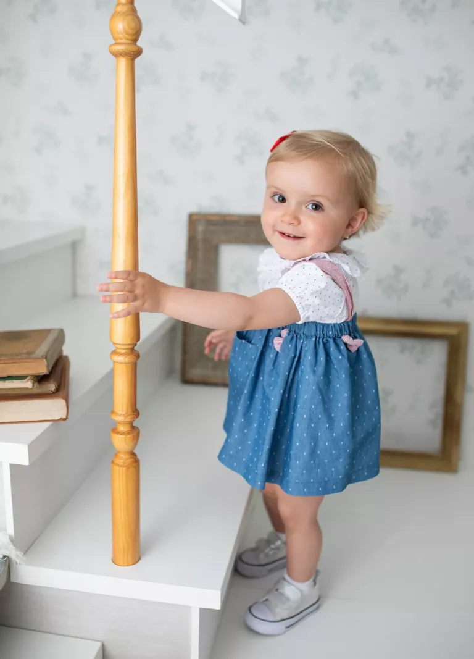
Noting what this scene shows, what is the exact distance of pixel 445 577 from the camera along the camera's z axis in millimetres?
1382

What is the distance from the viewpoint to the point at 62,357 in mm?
1203

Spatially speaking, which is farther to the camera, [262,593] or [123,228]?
[262,593]

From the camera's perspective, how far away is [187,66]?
5.50ft

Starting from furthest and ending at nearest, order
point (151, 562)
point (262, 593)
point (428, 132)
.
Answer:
point (428, 132) → point (262, 593) → point (151, 562)

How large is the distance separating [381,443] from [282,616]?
2.43ft

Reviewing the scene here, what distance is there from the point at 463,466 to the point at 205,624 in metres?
0.98

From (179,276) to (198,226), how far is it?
0.48ft

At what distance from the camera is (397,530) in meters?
1.54

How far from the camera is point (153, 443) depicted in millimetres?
1502

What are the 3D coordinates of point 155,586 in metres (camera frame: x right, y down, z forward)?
(-0.12, 0.38, 1.03)

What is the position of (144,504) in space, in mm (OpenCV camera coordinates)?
(-168, 318, 1256)

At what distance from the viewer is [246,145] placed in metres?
1.71

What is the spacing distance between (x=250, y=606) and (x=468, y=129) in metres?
1.17

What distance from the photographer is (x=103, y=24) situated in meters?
1.67

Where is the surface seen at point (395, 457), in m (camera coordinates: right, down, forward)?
(0.42, 0.33, 1.81)

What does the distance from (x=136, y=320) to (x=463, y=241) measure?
105 centimetres

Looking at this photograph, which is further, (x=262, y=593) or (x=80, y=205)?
(x=80, y=205)

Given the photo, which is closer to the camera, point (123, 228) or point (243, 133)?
point (123, 228)

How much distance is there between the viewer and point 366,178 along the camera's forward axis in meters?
1.11

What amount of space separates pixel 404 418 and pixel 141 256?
0.82 m

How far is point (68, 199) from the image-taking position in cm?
180

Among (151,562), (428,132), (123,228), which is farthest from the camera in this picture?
(428,132)
